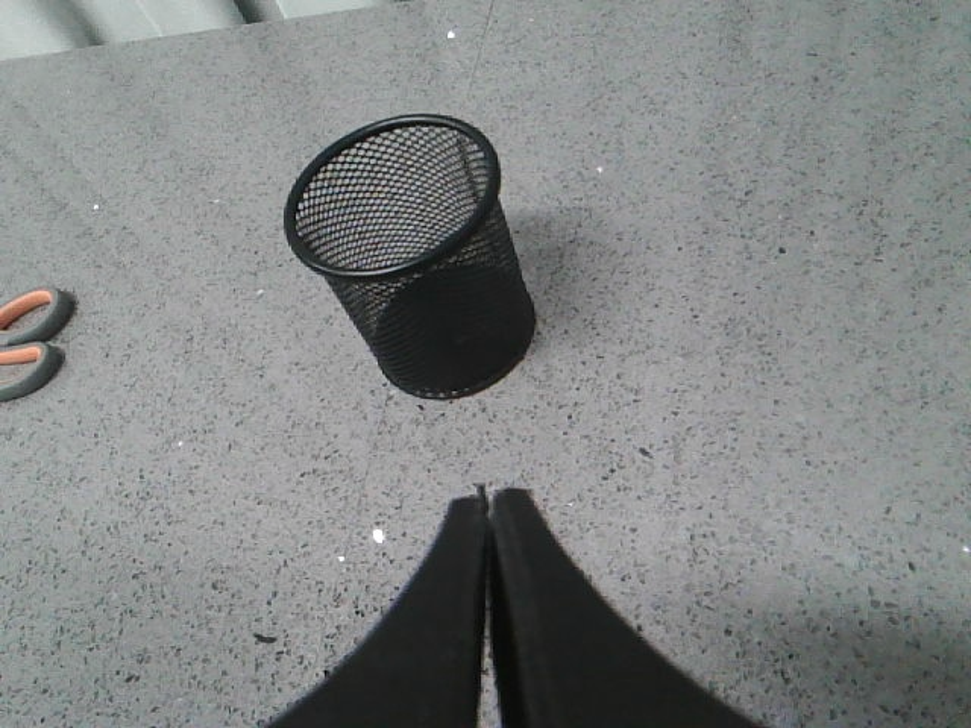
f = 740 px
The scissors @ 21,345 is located 41 cm from the end effector's fingertips.
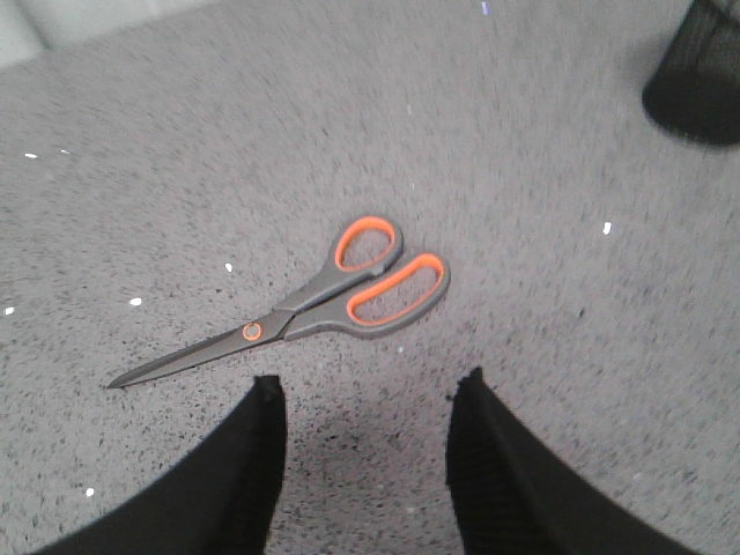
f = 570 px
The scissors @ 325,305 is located 21 cm from the end effector's fingertips.
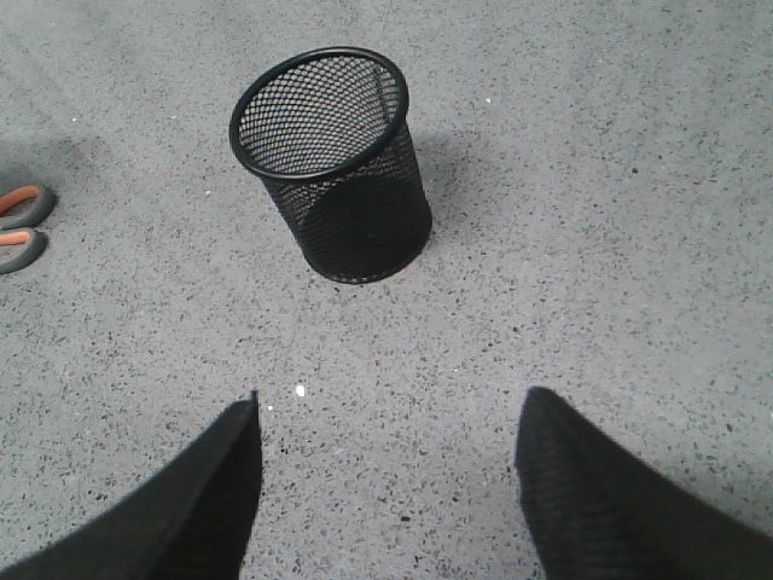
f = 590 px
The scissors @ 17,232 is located 40 cm from the end effector's fingertips.
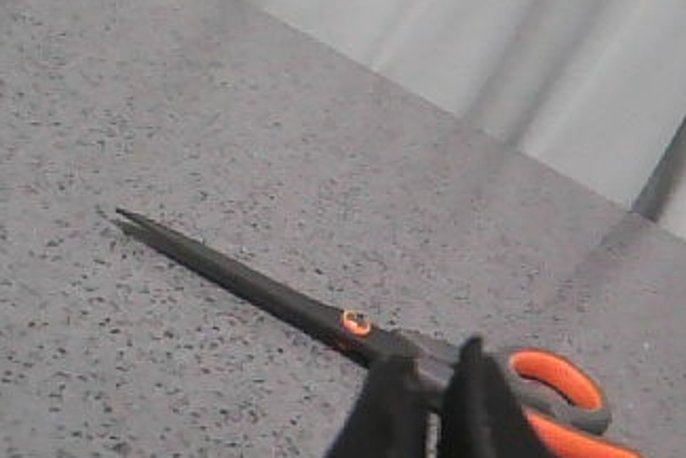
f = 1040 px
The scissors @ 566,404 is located 26 cm from the end effector's fingertips.
